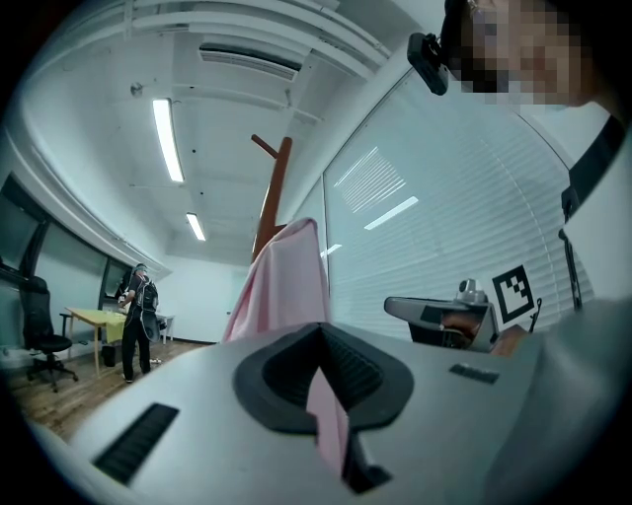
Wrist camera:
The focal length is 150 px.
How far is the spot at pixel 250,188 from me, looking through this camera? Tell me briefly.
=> The depth is 2.48 m.
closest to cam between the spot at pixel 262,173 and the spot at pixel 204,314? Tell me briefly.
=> The spot at pixel 262,173 sits closer.
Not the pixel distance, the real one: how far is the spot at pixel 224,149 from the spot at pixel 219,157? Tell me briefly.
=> It's about 0.18 m.
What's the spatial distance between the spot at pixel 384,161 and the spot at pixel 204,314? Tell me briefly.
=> It's about 4.57 m.
